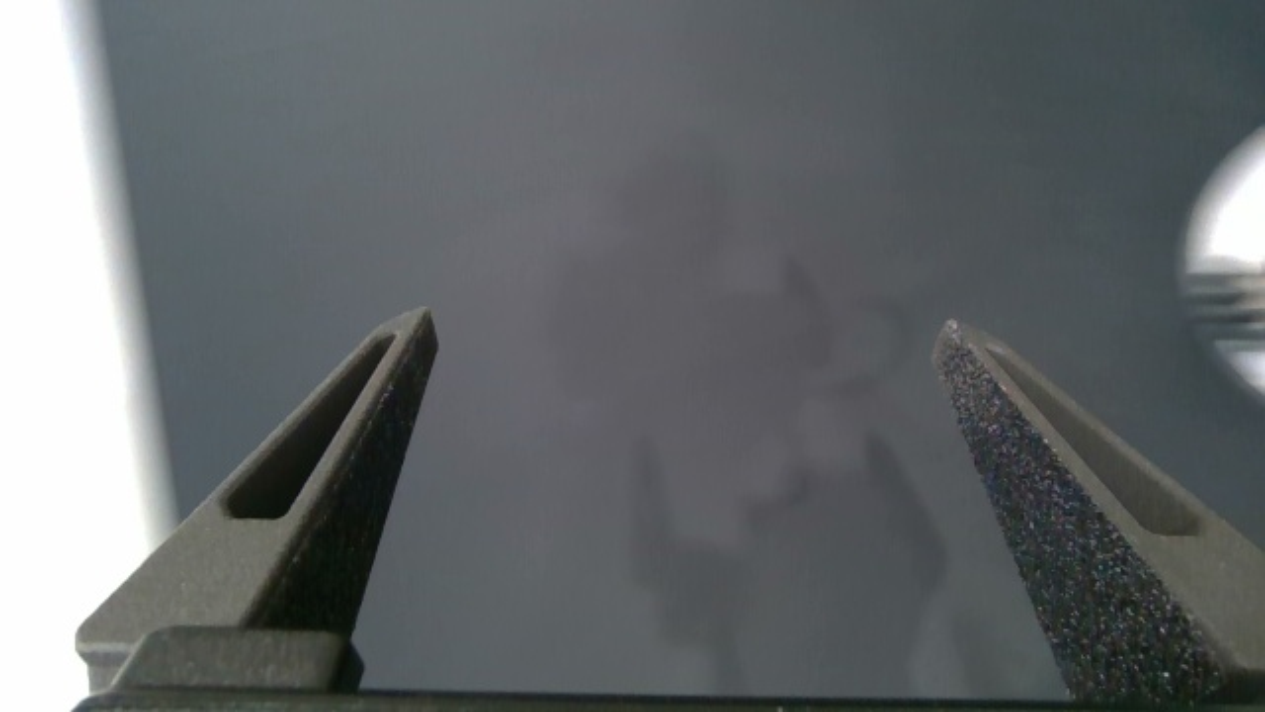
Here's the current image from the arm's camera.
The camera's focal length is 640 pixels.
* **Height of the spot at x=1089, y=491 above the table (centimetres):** 21.0
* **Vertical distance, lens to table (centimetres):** 30.5
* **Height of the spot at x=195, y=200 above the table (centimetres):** 0.0
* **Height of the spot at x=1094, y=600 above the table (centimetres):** 20.9
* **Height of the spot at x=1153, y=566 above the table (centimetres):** 21.9
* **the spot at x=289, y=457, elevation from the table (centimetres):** 22.9
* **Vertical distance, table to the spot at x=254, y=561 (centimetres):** 24.3
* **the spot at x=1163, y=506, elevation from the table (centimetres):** 20.7
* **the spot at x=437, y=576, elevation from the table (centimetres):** 0.0
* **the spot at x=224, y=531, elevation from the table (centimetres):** 24.1
